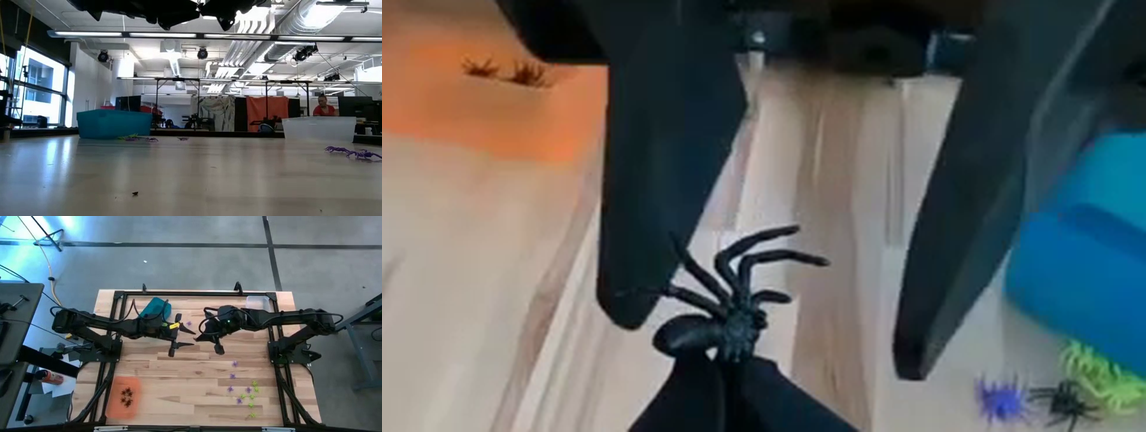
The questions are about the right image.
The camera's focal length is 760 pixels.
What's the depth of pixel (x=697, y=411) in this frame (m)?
Approximately 0.084m.
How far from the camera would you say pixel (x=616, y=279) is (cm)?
Approximately 11.8cm.
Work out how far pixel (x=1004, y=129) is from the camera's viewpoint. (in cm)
Approximately 11.2cm.
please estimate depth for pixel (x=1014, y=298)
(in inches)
Approximately 17.2in.
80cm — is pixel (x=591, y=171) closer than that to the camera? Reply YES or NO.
YES.
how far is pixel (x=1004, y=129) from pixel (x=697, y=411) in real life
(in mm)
Approximately 60mm.
